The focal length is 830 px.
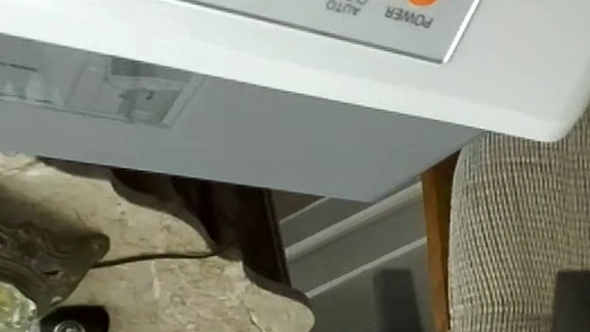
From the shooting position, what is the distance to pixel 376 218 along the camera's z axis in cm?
170.1

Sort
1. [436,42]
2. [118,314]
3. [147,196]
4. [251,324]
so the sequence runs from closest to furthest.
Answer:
[436,42] → [147,196] → [118,314] → [251,324]

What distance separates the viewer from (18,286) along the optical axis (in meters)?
0.73

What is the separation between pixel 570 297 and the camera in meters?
0.16

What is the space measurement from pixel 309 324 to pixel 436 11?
730 millimetres

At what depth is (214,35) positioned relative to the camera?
11.74 inches

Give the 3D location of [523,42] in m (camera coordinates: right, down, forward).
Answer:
(0.092, -0.049, 0.332)

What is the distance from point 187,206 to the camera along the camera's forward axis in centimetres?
83.6

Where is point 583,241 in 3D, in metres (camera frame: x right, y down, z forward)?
(0.249, 0.065, 0.700)

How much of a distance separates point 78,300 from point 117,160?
20.01 inches

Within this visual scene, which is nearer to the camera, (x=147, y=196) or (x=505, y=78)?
(x=505, y=78)

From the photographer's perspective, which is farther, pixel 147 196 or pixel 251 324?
pixel 251 324

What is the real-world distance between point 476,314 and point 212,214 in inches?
12.86

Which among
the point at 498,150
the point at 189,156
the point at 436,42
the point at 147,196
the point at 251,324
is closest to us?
the point at 436,42

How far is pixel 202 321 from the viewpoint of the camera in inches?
37.33

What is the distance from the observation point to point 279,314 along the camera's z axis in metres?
0.97

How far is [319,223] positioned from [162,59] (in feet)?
4.85

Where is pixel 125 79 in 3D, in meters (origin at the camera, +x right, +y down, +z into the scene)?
(-0.068, -0.034, 0.341)

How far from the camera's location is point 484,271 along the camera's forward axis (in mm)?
692

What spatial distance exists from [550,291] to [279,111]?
40.8 centimetres

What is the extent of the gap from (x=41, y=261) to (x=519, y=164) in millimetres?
428

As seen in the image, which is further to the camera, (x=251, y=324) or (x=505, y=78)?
(x=251, y=324)

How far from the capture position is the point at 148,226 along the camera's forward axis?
79.9 centimetres
